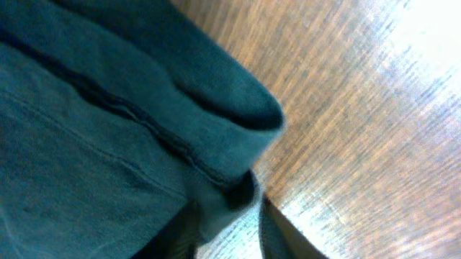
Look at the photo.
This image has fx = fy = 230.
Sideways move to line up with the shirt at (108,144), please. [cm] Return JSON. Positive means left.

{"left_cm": 4.5}

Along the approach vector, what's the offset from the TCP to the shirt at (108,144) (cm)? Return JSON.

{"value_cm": 0.5}

